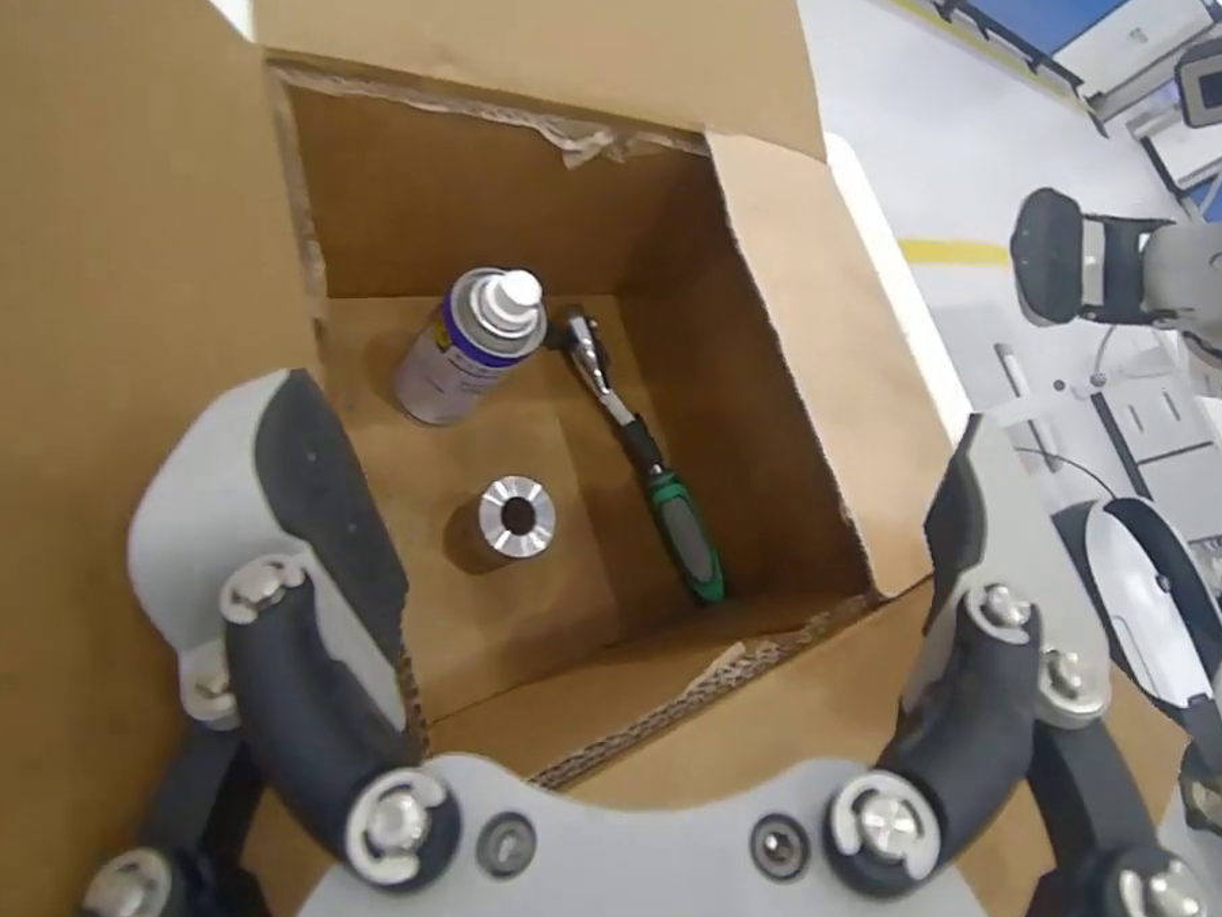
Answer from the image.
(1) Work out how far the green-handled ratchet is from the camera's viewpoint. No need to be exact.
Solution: ~396mm
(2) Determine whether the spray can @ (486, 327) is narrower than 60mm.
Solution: yes
